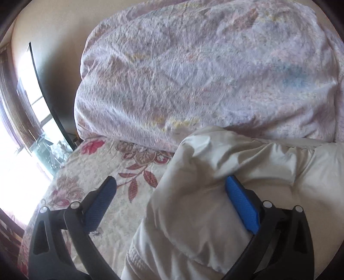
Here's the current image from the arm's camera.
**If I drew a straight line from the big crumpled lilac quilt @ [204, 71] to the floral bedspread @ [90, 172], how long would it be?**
That's roughly 10.3 inches.

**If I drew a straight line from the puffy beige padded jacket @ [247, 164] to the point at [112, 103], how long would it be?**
That's roughly 8.9 inches.

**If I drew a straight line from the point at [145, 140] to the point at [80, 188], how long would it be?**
That's roughly 6.0 inches.

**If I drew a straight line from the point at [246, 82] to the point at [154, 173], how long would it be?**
That's roughly 7.4 inches.

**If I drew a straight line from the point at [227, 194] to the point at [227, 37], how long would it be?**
That's roughly 7.9 inches.

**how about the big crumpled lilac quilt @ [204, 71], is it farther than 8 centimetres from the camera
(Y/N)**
Y.

